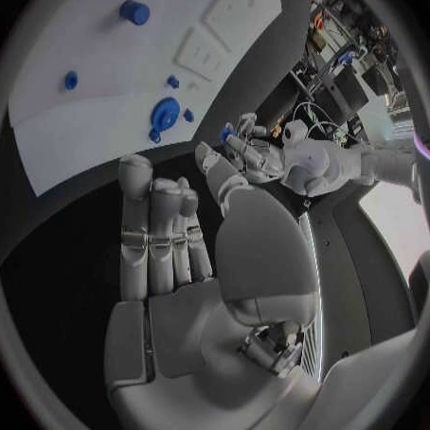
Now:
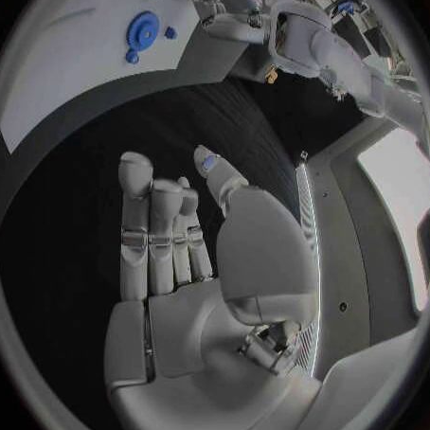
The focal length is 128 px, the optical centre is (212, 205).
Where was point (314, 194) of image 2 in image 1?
[317, 241]
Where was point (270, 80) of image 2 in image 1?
[275, 134]
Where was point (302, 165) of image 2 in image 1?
[305, 213]
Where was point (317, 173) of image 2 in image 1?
[320, 221]
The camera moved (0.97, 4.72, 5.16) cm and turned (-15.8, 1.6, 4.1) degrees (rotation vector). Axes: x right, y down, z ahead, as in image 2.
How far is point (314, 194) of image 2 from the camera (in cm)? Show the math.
Match in image 1: (317, 241)
Lens distortion: too large to triangulate
Depth by eye ≈ 186.3 cm
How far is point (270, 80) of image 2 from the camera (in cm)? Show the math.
Match in image 1: (275, 134)
Lens distortion: too large to triangulate
Depth by eye ≈ 151.1 cm
